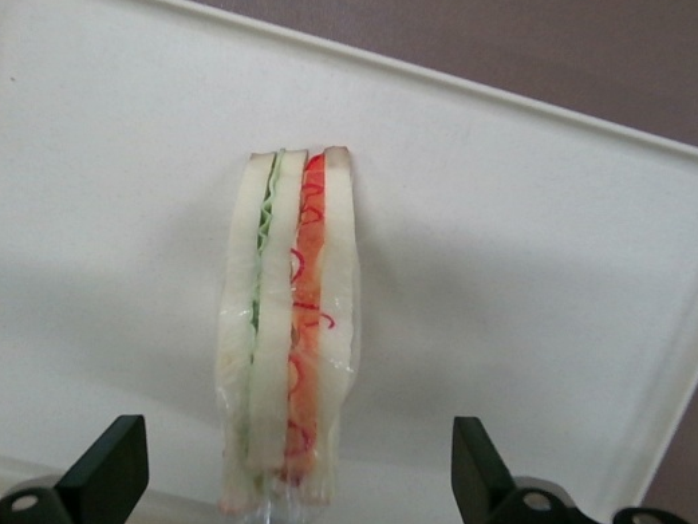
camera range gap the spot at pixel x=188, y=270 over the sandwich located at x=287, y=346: 71 millimeters.
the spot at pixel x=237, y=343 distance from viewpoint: 185 millimeters.
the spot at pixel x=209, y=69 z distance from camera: 232 millimeters.
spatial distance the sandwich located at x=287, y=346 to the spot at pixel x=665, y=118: 201 millimeters.
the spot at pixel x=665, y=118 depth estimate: 239 millimeters.
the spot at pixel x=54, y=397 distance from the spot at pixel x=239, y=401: 154 millimeters.
